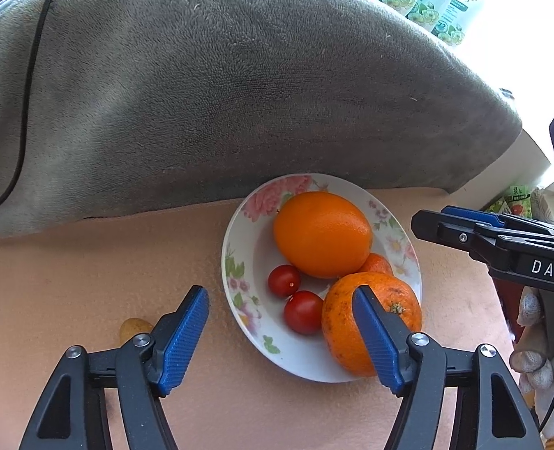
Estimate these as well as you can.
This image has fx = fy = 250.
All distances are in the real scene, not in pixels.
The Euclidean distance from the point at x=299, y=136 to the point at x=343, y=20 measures 8.2 centimetres.
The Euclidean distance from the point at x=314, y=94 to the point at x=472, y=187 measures 45.1 centimetres.
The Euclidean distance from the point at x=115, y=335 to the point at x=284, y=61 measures 20.3 centimetres.
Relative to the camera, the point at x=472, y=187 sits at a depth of 38.9 centimetres.
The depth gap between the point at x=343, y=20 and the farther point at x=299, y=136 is 6.7 centimetres.
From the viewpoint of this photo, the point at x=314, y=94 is 13.0 centimetres away.
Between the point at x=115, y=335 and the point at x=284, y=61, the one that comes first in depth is the point at x=284, y=61.
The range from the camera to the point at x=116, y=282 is 16.0 centimetres.
